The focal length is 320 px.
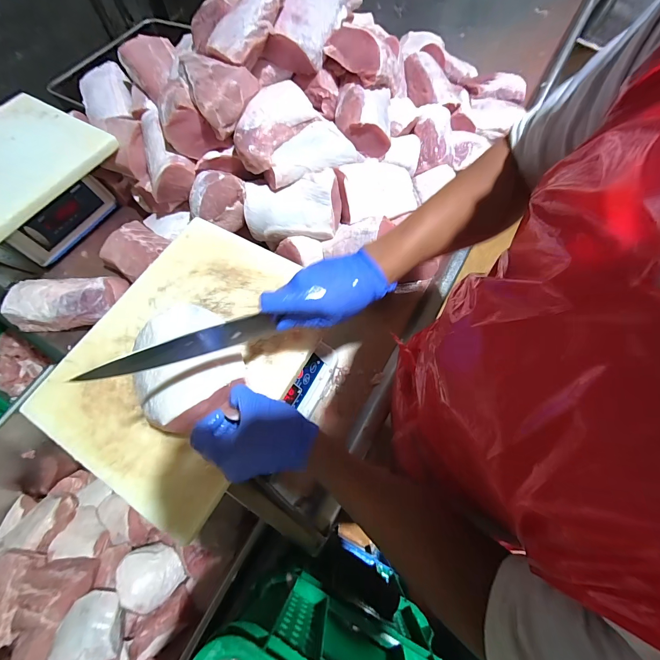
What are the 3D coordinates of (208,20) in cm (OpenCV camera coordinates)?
(-24.6, -62.5, 62.1)

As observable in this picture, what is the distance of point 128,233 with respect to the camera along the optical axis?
2.317ft

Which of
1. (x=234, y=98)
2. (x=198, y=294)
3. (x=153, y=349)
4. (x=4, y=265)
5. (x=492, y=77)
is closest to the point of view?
(x=153, y=349)

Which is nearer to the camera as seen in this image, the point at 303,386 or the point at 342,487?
the point at 342,487

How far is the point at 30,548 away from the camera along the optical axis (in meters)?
0.822

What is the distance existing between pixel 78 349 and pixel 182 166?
0.381 meters

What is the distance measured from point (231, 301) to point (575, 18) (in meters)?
1.434

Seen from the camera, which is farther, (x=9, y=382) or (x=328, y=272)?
(x=9, y=382)

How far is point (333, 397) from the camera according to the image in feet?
1.966

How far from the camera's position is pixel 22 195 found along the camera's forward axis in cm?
61.2

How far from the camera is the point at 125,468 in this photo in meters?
0.405

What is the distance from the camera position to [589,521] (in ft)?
0.450

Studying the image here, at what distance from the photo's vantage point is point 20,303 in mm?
643

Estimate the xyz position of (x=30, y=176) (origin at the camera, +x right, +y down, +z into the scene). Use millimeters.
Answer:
(-599, -309, 631)

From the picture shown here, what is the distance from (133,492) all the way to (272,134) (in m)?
0.597

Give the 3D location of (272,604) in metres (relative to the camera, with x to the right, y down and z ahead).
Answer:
(-0.084, 0.400, 0.488)

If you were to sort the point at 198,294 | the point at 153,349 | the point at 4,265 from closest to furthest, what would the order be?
the point at 153,349, the point at 198,294, the point at 4,265

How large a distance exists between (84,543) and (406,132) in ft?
4.168

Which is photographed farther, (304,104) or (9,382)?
(9,382)

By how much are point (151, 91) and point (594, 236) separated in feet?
3.143

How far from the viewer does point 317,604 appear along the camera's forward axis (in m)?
0.531

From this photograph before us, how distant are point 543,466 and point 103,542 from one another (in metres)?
1.085

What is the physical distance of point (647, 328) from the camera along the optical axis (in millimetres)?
142
